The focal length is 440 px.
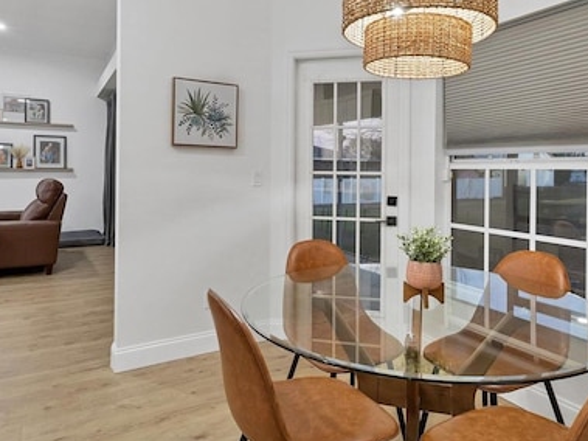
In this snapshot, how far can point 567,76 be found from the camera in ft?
6.53

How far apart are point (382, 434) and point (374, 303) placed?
22.5 inches

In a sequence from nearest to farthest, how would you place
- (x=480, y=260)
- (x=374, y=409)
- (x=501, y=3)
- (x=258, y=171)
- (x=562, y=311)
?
1. (x=374, y=409)
2. (x=562, y=311)
3. (x=501, y=3)
4. (x=480, y=260)
5. (x=258, y=171)

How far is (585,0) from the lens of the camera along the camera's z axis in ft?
6.08

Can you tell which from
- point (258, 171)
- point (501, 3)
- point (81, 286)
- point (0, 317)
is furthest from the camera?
point (81, 286)

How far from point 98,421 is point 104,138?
5916 millimetres

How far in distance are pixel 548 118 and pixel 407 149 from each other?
93cm

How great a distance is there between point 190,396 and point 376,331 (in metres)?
1.38

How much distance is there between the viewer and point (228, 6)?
289 centimetres

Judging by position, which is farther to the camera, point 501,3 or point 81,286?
point 81,286

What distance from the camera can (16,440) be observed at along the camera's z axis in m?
2.08

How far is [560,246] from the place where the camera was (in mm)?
2193

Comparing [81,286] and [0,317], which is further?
[81,286]

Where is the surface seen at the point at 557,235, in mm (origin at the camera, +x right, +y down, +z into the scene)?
(1339, 68, 2200)

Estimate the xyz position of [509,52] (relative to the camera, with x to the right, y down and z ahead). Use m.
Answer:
(1.16, -0.91, 2.25)

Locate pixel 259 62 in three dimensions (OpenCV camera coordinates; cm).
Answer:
(-24, -112, 304)

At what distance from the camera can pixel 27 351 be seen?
9.99 feet

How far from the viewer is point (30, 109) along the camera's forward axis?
6734 mm

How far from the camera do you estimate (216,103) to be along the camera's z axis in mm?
2899

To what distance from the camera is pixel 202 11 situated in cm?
281

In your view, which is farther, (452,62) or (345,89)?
(345,89)

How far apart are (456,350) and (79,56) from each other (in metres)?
7.44

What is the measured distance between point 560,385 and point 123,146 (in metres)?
2.67
